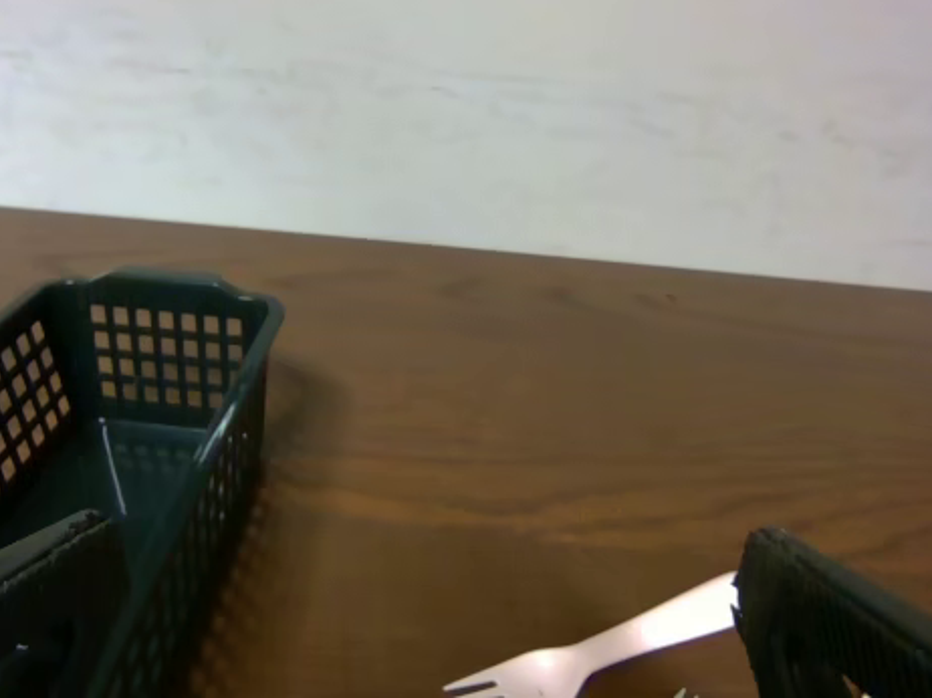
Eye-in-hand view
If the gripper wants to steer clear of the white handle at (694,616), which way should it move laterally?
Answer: Left.
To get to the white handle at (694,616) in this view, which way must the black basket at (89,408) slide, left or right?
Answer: Right.
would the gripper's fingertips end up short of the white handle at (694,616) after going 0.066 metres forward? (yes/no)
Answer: Yes.
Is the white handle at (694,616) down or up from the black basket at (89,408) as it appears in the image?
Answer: Down.
